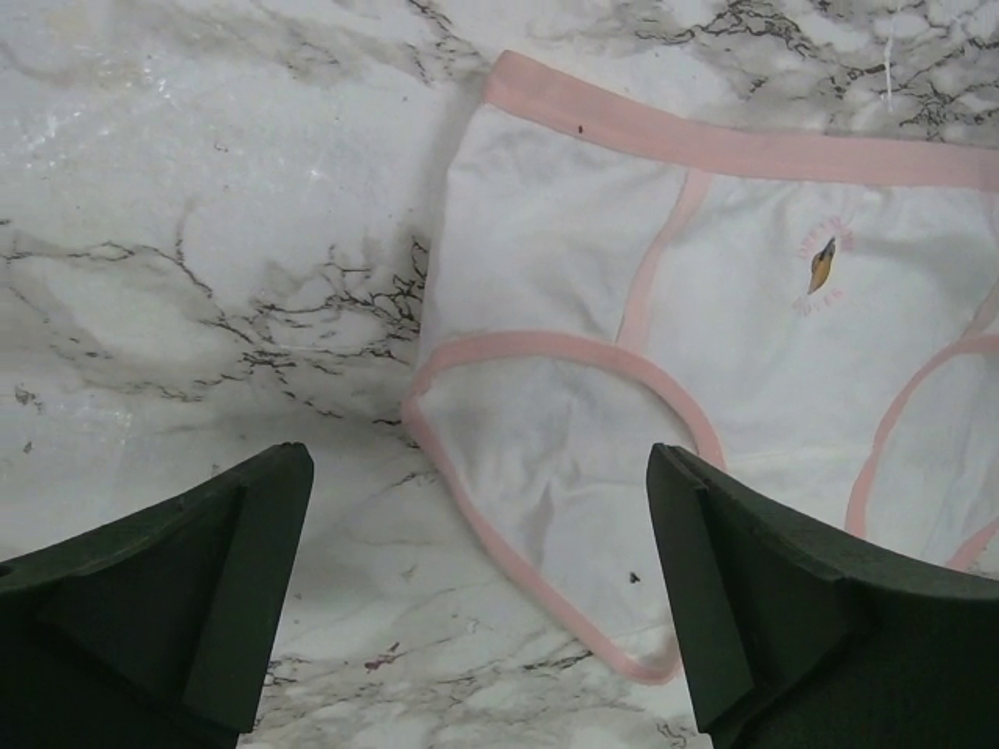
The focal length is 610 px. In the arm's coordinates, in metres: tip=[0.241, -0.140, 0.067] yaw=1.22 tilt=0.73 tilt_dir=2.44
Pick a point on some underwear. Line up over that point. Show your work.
Underwear: at (771, 305)
Going straight down, the gripper lands at: (434, 408)
Gap right in the image: about 0.129 m
Gap up in the image: about 0.031 m
Image right, in the arm's axes = (cos(yaw), sin(yaw)) = (cos(1.22), sin(1.22)) = (0.344, 0.939)
Image up, in the arm's axes = (-sin(yaw), cos(yaw)) = (-0.939, 0.344)
Move = gap right * image right + gap up * image up = 0.129 * (0.344, 0.939) + 0.031 * (-0.939, 0.344) = (0.015, 0.132) m
New position = tip + move = (0.241, -0.140) + (0.015, 0.132) = (0.256, -0.008) m
Distance to move = sqrt(0.015^2 + 0.132^2) = 0.133 m
Lined up to begin with (within 0.02 m)? 0.133 >= 0.02, so no
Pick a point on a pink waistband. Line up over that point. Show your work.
Pink waistband: at (539, 94)
Going straight down, the gripper lands at: (434, 408)
Gap right in the image: about 0.034 m
Gap up in the image: about 0.098 m
Image right, in the arm's axes = (cos(yaw), sin(yaw)) = (cos(1.22), sin(1.22)) = (0.344, 0.939)
Image up, in the arm's axes = (-sin(yaw), cos(yaw)) = (-0.939, 0.344)
Move = gap right * image right + gap up * image up = 0.034 * (0.344, 0.939) + 0.098 * (-0.939, 0.344) = (-0.080, 0.066) m
New position = tip + move = (0.241, -0.140) + (-0.080, 0.066) = (0.161, -0.074) m
Distance to move = sqrt((-0.080)^2 + 0.066^2) = 0.104 m
Lined up to begin with (within 0.02 m)? 0.104 >= 0.02, so no
